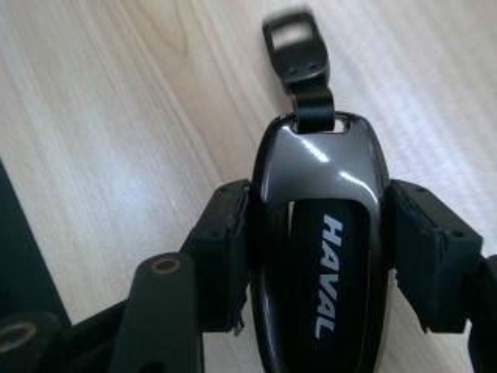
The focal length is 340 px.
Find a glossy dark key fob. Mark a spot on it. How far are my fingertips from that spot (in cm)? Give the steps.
Where the fingertips would meet: pixel (317, 213), depth ≈ 11.2 cm
Glossy dark key fob: pixel (320, 261), depth ≈ 8.7 cm
Ahead = object depth − fingertip depth = 8.7 − 11.2 = -2.5 cm
Right of the fingertips ≈ -0.1 cm
Down from the fingertips ≈ 1.1 cm
Total distance = √(ahead² + right² + down²) = √((-2.5)² + (-0.1)² + 1.1²) = 2.7 cm
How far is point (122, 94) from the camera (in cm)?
14.8
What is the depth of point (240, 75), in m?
0.14
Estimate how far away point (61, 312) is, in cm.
14.5
